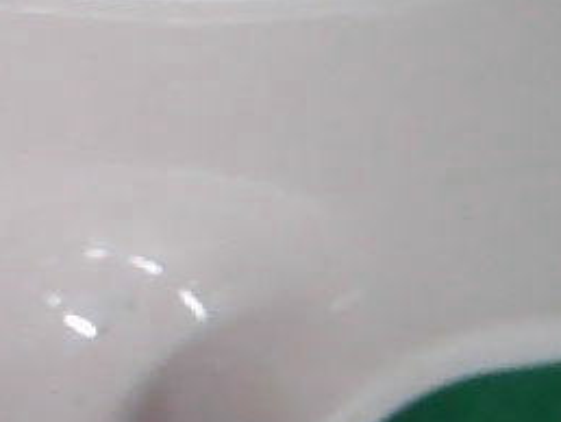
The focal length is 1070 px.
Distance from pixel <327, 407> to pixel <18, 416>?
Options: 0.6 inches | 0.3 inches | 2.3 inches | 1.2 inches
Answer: 1.2 inches
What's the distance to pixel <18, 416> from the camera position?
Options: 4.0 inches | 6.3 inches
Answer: 4.0 inches
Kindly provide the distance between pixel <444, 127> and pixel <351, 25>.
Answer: 0.6 inches
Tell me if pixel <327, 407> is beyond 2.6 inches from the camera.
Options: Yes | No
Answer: Yes
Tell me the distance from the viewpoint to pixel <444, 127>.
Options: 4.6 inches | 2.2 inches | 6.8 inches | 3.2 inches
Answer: 4.6 inches
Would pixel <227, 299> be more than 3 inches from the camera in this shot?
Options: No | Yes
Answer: Yes
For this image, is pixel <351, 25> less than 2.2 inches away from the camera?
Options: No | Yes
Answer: No
